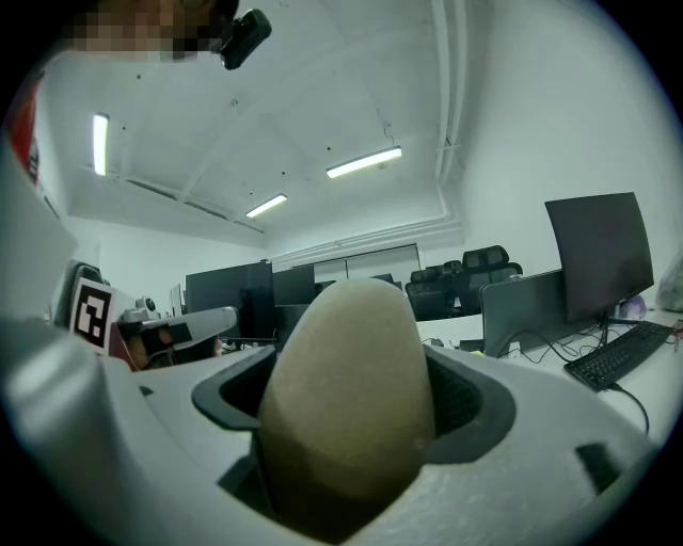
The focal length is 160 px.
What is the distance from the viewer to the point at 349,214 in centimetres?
376.1

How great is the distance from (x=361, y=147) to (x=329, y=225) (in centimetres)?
201.3

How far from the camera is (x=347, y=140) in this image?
86.33 inches

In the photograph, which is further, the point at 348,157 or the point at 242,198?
the point at 242,198

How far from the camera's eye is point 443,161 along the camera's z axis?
6.786 ft

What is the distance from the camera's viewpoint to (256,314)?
0.659 meters

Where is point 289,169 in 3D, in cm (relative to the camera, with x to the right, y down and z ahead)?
(-101.8, -193.1, 271.0)

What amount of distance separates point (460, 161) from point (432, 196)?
39.01 inches

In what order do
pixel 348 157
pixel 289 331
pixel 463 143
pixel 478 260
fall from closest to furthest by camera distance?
pixel 289 331, pixel 478 260, pixel 463 143, pixel 348 157

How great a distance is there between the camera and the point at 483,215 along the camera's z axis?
1.778 metres

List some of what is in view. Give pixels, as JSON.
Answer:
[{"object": "glasses case", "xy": [348, 395]}]

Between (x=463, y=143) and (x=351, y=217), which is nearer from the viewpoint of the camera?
(x=463, y=143)

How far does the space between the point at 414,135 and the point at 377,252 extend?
8.062 feet

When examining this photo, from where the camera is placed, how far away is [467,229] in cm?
242.2

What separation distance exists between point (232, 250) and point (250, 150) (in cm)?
276.6

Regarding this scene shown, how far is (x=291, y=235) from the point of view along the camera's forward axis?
14.882 ft

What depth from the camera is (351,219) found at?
373.7 centimetres

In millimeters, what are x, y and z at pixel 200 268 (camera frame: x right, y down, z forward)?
(-3343, -33, 3043)
